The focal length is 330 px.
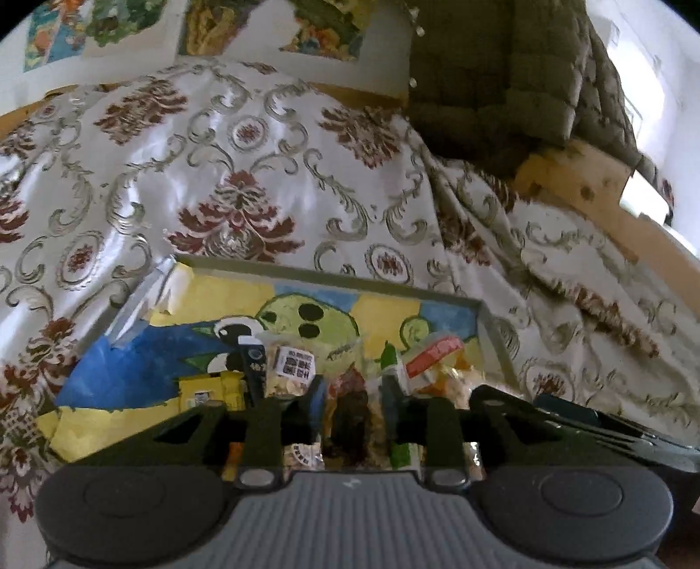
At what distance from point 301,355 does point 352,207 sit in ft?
0.943

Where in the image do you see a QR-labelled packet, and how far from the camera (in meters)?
[290, 370], 0.219 meters

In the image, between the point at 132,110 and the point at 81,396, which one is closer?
the point at 81,396

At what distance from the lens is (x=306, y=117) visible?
0.506 m

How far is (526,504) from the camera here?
0.142 ft

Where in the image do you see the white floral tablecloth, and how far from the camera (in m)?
(244, 144), 0.443 m

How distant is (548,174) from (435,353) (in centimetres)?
50.0

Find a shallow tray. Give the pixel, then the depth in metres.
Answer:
[330,279], 0.343 metres

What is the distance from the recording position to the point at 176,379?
0.765 ft

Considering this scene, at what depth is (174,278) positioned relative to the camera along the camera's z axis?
307 millimetres

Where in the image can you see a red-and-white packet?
[433, 355]

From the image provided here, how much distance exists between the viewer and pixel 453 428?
3.03 inches

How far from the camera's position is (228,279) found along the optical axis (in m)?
0.332

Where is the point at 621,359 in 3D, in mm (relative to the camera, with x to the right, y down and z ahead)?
(324, 83, 280)

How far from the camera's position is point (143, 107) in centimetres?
39.3

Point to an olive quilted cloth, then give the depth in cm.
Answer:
(490, 78), 53.8 cm

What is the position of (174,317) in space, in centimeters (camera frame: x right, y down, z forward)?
(-17.1, 3.0, 28.5)

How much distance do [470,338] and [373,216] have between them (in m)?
0.234

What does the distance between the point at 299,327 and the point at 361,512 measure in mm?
267

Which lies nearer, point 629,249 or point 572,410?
point 572,410

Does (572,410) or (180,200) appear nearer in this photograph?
(572,410)

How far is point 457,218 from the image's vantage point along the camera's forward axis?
506mm
